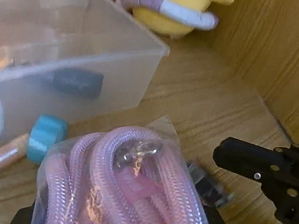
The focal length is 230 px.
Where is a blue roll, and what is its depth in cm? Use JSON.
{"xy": [45, 139], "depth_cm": 15.2}
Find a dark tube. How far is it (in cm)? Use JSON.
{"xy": [77, 81], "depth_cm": 16.2}
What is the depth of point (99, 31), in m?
0.269
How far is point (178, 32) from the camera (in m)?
0.330
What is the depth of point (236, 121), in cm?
26.5
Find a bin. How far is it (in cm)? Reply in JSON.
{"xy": [29, 44], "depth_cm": 26.5}
